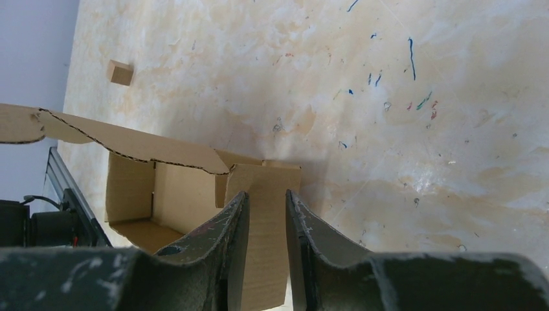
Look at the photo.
[request] Which of the two, the spot at pixel (528, 287) or the spot at pixel (429, 221), is further from the camera? Answer in a sentence.
[reply] Of the spot at pixel (528, 287) and the spot at pixel (429, 221), the camera is farther from the spot at pixel (429, 221).
[request] How far from the camera would you say the spot at pixel (43, 22) is? Answer in a sentence.
[reply] The spot at pixel (43, 22) lies at roughly 23.5 inches from the camera.
[request] Tell me how far it is between the spot at pixel (528, 287) and the spot at pixel (273, 175). Answer in a sentence.
[reply] The distance separating the spot at pixel (528, 287) and the spot at pixel (273, 175) is roughly 5.2 inches.
[request] I want to know how far the spot at pixel (325, 18) is from the camera. Tell me briefly.
[reply] The depth of the spot at pixel (325, 18) is 7.6 inches.
[request] Estimate the distance between the camera and the spot at pixel (496, 35). Answer in a sentence.
[reply] Along the camera's viewing axis, the spot at pixel (496, 35) is 5.1 inches out.
[request] Distance of the spot at pixel (273, 175) from the lens? Tell me briefly.
[reply] The depth of the spot at pixel (273, 175) is 6.3 inches.
